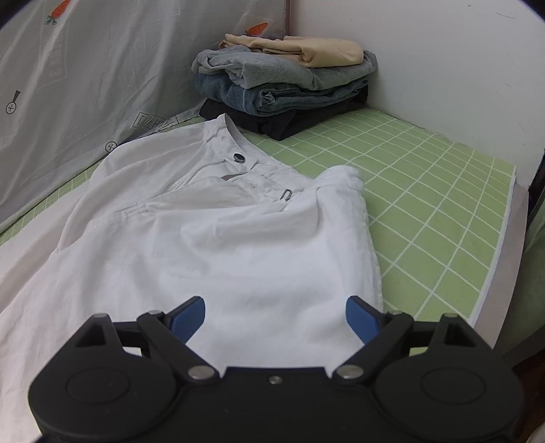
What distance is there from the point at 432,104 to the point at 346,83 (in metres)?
0.18

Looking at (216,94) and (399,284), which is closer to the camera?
(399,284)

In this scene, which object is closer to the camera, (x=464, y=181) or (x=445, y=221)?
(x=445, y=221)

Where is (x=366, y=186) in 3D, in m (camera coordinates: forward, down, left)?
(0.299, -0.063, -0.110)

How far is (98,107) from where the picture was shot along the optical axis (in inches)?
15.42

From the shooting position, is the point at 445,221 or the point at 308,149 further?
the point at 308,149

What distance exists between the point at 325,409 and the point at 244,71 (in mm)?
358

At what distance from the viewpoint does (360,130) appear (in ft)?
1.37

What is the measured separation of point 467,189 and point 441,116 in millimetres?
202

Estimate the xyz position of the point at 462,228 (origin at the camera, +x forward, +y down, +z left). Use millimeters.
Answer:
(238, -9, -213)

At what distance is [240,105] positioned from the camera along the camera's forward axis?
365 millimetres

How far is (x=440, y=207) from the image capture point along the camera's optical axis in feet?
0.87

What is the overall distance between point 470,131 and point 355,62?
0.853ft

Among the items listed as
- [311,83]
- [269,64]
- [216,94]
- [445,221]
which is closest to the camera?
[445,221]

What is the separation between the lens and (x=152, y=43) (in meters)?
0.36

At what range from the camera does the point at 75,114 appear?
14.46 inches

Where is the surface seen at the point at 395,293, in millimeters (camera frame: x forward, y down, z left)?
(195, 48, -99)

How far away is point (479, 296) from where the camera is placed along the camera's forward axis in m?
0.18

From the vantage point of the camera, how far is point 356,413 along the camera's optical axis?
0.136 ft

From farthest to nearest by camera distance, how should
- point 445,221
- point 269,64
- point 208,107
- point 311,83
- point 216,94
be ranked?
point 208,107, point 216,94, point 311,83, point 269,64, point 445,221

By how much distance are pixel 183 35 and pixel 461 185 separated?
58.9 centimetres

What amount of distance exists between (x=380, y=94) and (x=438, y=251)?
41.7 centimetres

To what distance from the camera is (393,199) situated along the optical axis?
279mm
